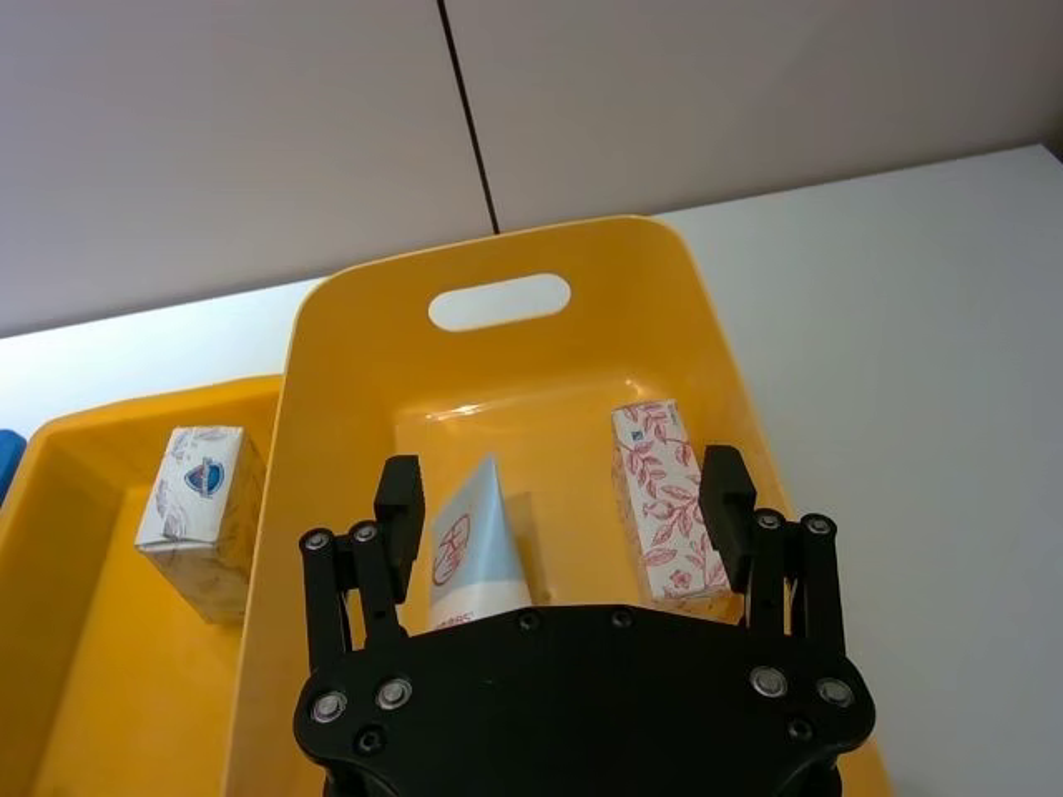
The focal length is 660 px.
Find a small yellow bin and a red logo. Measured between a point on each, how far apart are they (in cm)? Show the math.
Small yellow bin: at (382, 382), depth ≈ 40.7 cm
Red logo: at (455, 540), depth ≈ 32.9 cm
Offset across the image ≈ 9.8 cm
Depth offset = 40.7 − 32.9 = 7.8 cm
Distance = √(offset across the image² + depth offset²) = √(9.8² + 7.8²) = 12.5 cm
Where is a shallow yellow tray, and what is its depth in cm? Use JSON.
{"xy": [117, 676], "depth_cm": 34.7}
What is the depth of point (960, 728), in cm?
28.6
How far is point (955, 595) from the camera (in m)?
0.32
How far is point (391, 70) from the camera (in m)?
0.39
